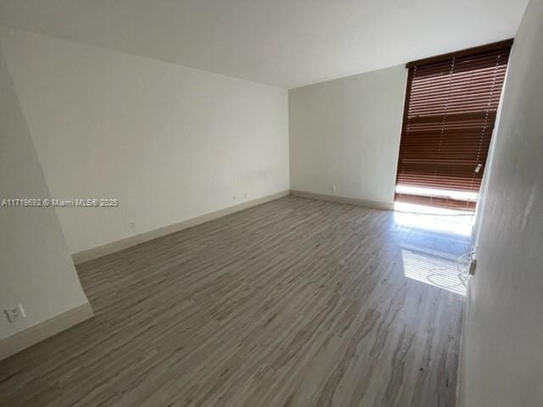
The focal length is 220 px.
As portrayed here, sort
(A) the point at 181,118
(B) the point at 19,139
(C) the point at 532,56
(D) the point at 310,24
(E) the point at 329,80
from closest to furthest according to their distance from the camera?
(C) the point at 532,56 → (B) the point at 19,139 → (D) the point at 310,24 → (A) the point at 181,118 → (E) the point at 329,80

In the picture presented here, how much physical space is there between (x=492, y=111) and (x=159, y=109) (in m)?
5.11

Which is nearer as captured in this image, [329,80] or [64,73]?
[64,73]

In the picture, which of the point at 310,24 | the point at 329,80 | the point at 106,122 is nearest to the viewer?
the point at 310,24

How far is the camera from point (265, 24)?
2.31 metres

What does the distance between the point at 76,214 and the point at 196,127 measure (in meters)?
2.20

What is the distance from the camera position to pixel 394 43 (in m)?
2.91

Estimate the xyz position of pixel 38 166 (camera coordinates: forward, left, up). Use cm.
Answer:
(167, 180, 28)

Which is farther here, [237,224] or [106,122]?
[237,224]

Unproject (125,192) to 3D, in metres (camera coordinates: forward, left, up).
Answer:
(3.23, 2.19, 0.17)

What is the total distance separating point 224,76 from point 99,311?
4095 mm

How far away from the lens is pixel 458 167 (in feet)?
12.1

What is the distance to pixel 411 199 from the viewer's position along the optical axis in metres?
4.27

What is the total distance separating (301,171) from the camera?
579cm

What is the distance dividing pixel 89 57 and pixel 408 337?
4.53 m

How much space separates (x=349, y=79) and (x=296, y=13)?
8.99 ft

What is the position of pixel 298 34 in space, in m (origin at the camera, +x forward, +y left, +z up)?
(2.55, -0.32, 2.00)

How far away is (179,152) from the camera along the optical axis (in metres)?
3.74

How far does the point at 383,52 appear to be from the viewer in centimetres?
319

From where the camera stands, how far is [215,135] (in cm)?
419

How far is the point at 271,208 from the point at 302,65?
288cm

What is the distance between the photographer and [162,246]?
11.0 ft

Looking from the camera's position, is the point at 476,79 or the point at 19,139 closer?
the point at 19,139
